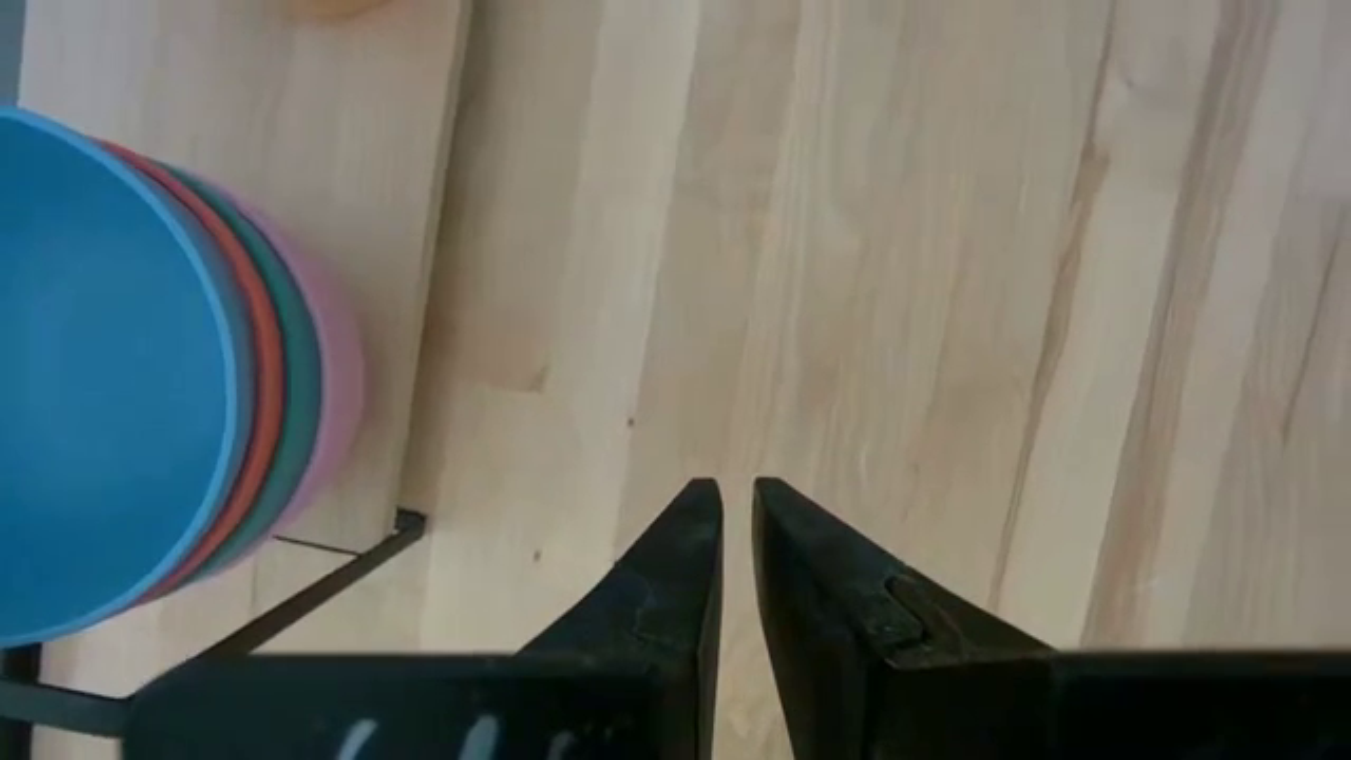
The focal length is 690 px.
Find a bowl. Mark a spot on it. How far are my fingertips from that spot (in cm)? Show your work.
Where the fingertips would meet: at (744, 505), depth ≈ 11.0 cm
Bowl: at (123, 313), depth ≈ 23.5 cm
Forward = object depth - fingertip depth = 23.5 - 11.0 = 12.5 cm
Right of the fingertips ≈ -20.4 cm
Down from the fingertips ≈ -4.4 cm
Straight-line distance = sqrt(forward^2 + right^2 + down^2) = sqrt(12.5^2 + (-20.4)^2 + (-4.4)^2) = 24.3 cm
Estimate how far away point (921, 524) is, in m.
0.334
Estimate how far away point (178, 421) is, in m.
0.244
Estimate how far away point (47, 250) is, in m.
0.223
